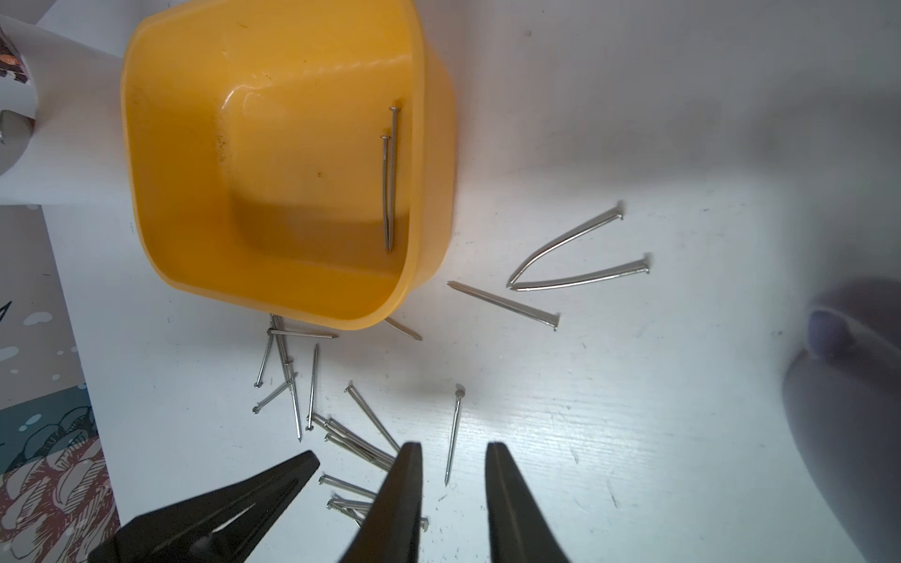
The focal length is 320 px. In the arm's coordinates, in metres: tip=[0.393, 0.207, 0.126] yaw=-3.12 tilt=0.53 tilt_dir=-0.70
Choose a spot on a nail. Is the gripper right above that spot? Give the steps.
Nail: at (552, 319)
Where the gripper would land: (526, 342)
Gap right in the picture ≈ 0.015 m
Gap up in the picture ≈ 0.016 m
Picture right, in the arm's axes = (cos(yaw), sin(yaw)) = (cos(-3.12), sin(-3.12)) = (-1.000, -0.022)
Picture up, in the arm's axes = (-sin(yaw), cos(yaw)) = (0.022, -1.000)
Move = gap right × picture right + gap up × picture up = 0.015 × (-1.000, -0.022) + 0.016 × (0.022, -1.000) = (-0.015, -0.016) m
Target = tip + move = (0.393, 0.207) + (-0.015, -0.016) = (0.378, 0.191) m
Distance to move = √((-0.015)² + (-0.016)²) = 0.022 m
Lined up (within 0.02 m)? 0.022 ≥ 0.02, so no
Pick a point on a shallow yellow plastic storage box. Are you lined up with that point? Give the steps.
Shallow yellow plastic storage box: at (261, 87)
Where the gripper would land: (526, 342)
Gap right in the picture ≈ -0.212 m
Gap up in the picture ≈ 0.171 m
Picture right, in the arm's axes = (cos(yaw), sin(yaw)) = (cos(-3.12), sin(-3.12)) = (-1.000, -0.022)
Picture up, in the arm's axes = (-sin(yaw), cos(yaw)) = (0.022, -1.000)
Move = gap right × picture right + gap up × picture up = -0.212 × (-1.000, -0.022) + 0.171 × (0.022, -1.000) = (0.216, -0.166) m
Target = tip + move = (0.393, 0.207) + (0.216, -0.166) = (0.609, 0.041) m
Distance to move = √(0.216² + (-0.166)²) = 0.272 m
Lined up (within 0.02 m)? 0.272 ≥ 0.02, so no
